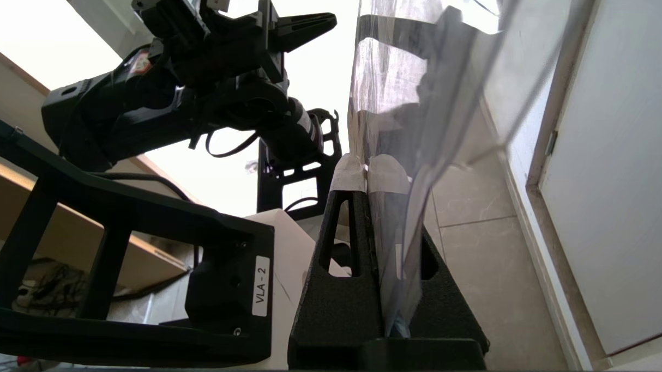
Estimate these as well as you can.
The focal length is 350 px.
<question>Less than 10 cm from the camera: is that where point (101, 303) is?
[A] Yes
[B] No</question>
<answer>[B] No</answer>
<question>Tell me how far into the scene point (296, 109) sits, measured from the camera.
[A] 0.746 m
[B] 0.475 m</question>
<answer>[B] 0.475 m</answer>
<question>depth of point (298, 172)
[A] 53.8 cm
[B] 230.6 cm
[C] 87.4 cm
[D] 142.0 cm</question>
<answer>[A] 53.8 cm</answer>
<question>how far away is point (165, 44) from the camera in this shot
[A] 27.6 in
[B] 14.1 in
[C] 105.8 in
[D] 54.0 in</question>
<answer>[B] 14.1 in</answer>
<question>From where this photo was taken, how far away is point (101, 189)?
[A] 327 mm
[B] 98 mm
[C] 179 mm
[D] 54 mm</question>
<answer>[C] 179 mm</answer>
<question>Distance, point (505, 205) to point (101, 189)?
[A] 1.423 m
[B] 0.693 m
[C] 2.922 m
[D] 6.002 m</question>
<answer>[A] 1.423 m</answer>
